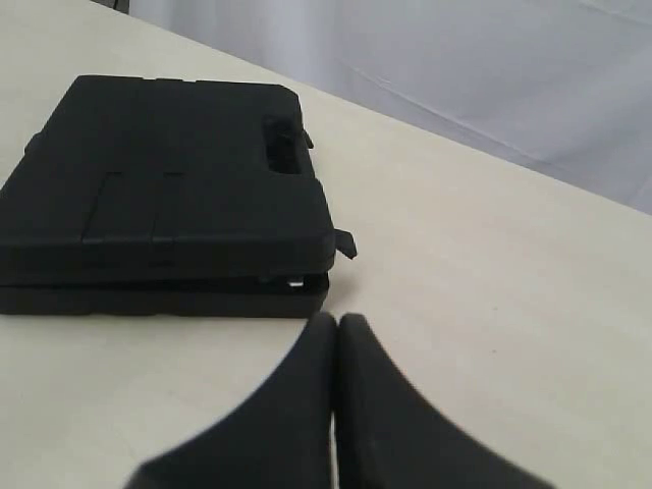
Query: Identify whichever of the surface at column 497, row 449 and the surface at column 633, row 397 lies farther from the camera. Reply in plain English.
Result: Between the surface at column 497, row 449 and the surface at column 633, row 397, the object deeper in the scene is the surface at column 633, row 397.
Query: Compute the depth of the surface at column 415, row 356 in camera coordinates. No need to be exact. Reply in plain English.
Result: From where the picture was taken, the surface at column 415, row 356 is about 33cm away.
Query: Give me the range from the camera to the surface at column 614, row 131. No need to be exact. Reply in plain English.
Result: The image puts the surface at column 614, row 131 at a depth of 75cm.
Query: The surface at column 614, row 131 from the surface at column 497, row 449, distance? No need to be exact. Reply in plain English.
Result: The straight-line distance between the surface at column 614, row 131 and the surface at column 497, row 449 is 62cm.
